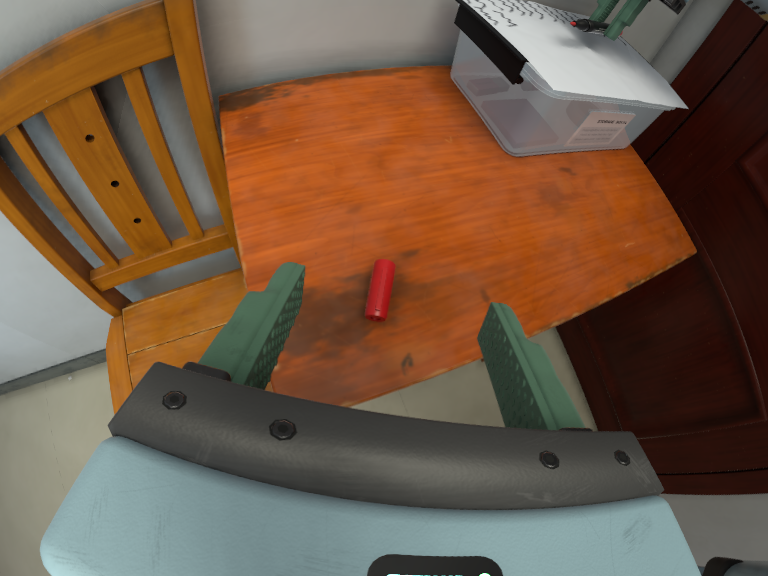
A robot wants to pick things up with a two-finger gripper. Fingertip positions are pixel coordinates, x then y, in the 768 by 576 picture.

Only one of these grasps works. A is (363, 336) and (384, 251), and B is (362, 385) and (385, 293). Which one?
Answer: A

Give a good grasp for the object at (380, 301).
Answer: [[354, 287], [404, 298]]

